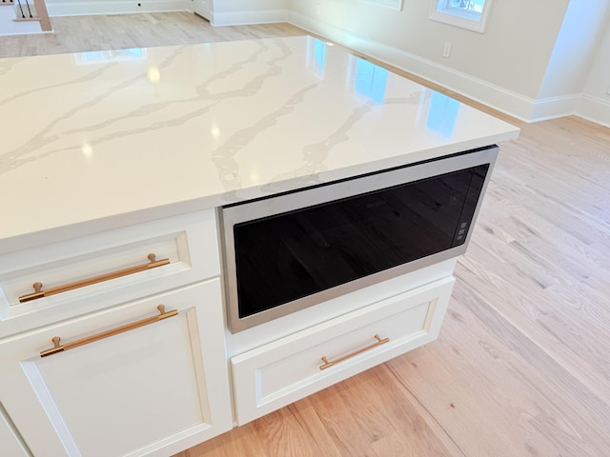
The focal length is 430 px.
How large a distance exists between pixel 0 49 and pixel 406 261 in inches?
215

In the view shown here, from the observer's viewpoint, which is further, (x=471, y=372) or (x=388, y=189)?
(x=471, y=372)

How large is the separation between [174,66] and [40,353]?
95cm

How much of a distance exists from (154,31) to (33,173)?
5671 millimetres

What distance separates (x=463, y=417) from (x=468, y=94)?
10.9 feet

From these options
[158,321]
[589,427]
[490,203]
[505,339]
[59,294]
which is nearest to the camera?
[59,294]

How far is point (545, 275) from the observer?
77.8 inches

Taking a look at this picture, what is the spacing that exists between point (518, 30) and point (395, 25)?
147 cm

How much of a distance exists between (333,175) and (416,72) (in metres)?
4.03

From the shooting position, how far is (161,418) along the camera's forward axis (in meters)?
1.04

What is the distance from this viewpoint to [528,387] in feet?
4.82

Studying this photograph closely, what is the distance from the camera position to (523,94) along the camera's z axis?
11.6ft

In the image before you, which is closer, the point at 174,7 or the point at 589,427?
the point at 589,427

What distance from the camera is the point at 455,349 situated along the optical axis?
5.24ft

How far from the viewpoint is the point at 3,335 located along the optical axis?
72 centimetres

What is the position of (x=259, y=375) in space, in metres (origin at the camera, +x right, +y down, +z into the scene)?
(-0.12, 0.38, 1.12)

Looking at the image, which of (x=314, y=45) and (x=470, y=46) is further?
(x=470, y=46)

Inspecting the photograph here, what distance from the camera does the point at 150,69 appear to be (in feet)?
4.36

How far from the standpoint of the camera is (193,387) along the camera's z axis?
1.03m

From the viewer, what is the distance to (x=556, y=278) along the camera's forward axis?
1959 millimetres

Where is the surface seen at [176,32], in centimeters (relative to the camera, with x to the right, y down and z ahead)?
(-167, -256, 563)

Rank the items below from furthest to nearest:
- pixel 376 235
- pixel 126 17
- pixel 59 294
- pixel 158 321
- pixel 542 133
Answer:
pixel 126 17, pixel 542 133, pixel 376 235, pixel 158 321, pixel 59 294

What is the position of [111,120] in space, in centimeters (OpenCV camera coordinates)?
(-44, -25, 98)
